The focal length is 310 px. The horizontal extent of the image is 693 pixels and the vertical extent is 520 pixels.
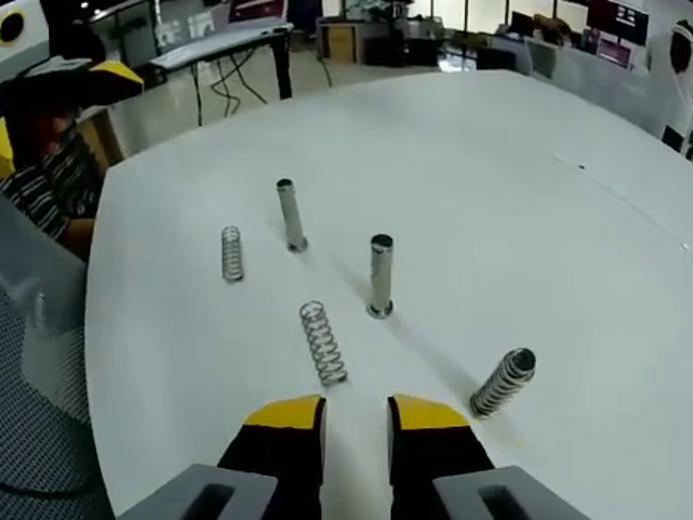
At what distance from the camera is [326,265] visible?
23.2 centimetres

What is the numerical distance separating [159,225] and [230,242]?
11.0 cm

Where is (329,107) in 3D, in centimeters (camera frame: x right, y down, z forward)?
(-3.0, -26.9, 50.8)

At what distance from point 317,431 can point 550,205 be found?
1.025ft

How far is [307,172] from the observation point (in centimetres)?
33.7

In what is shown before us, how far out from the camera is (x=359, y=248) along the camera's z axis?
0.243m

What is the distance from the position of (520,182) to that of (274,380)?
315 millimetres

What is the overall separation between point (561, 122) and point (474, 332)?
570mm

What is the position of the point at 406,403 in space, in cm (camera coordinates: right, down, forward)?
(2.1, 5.0, 10.1)

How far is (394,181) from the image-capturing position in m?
0.312

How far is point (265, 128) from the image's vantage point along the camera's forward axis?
455mm

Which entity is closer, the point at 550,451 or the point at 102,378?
the point at 550,451

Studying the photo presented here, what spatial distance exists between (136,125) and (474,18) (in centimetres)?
539.0

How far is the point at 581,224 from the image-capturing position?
25.1 centimetres

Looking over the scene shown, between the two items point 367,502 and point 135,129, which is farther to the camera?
point 135,129

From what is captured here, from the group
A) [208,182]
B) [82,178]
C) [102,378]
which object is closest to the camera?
[102,378]

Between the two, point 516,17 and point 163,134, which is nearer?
point 163,134

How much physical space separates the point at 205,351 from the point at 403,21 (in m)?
5.533

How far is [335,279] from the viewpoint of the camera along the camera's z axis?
0.728 ft

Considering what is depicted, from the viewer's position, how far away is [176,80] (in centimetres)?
450.1

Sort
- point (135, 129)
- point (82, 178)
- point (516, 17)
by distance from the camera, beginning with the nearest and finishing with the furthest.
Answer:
1. point (82, 178)
2. point (135, 129)
3. point (516, 17)

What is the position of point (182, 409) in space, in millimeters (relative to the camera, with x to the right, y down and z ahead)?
(-97, 89, 153)

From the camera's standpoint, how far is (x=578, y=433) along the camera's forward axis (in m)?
0.123
